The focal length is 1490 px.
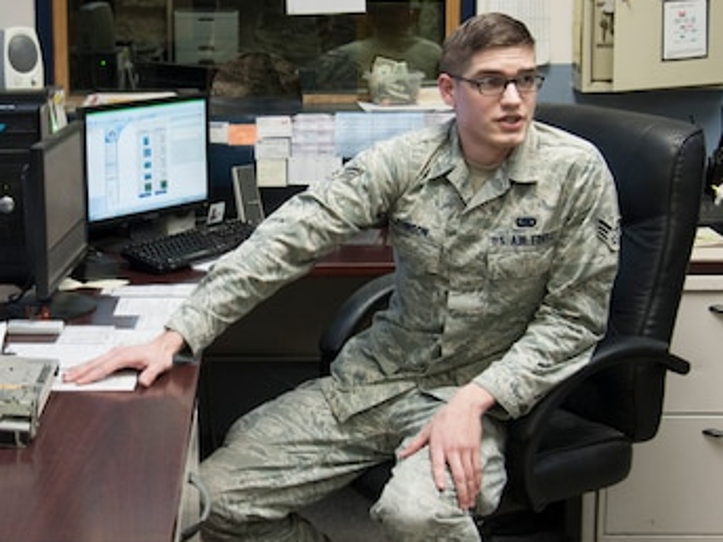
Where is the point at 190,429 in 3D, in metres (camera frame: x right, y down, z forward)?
(-0.26, 0.24, 2.25)

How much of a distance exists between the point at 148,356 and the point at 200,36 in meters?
1.69

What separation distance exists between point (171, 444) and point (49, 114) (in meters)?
1.23

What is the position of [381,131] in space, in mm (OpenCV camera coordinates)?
(48, -349, 3749)

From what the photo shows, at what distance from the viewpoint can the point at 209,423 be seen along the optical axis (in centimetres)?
399

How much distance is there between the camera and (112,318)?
2.78 meters

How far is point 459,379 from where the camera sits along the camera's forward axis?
9.19 ft

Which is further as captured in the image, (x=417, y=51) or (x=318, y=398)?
(x=417, y=51)

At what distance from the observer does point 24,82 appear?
11.2ft

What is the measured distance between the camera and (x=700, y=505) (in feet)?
11.2

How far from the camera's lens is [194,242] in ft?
10.9

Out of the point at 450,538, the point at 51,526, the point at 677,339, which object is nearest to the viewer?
the point at 51,526

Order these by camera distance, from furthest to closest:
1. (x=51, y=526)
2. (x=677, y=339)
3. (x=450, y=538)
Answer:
(x=677, y=339) → (x=450, y=538) → (x=51, y=526)

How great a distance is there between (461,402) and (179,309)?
1.68 ft

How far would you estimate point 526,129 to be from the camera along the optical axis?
2.68m

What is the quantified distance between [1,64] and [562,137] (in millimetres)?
1381

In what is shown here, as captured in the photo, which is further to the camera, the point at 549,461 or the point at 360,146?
the point at 360,146

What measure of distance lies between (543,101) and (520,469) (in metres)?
1.14

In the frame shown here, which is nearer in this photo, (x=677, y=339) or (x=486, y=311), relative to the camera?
(x=486, y=311)

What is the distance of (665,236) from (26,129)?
51.0 inches

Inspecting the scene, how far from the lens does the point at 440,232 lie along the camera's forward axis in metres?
2.71

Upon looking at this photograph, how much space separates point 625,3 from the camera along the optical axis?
368cm

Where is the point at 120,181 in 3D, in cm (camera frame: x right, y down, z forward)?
(-55, -20, 338)
